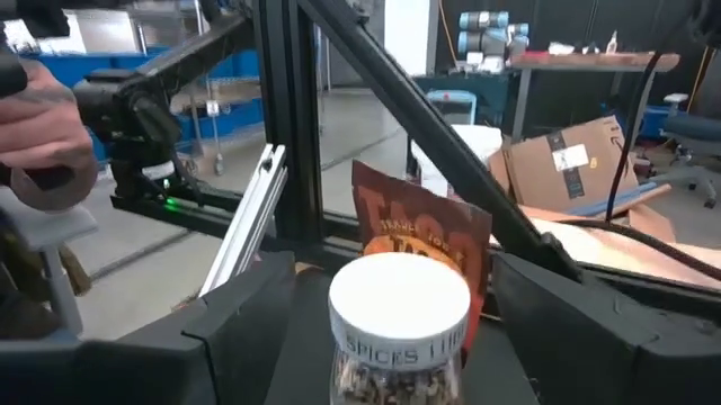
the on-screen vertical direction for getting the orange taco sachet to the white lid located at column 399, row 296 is down
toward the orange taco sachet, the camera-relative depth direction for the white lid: farther
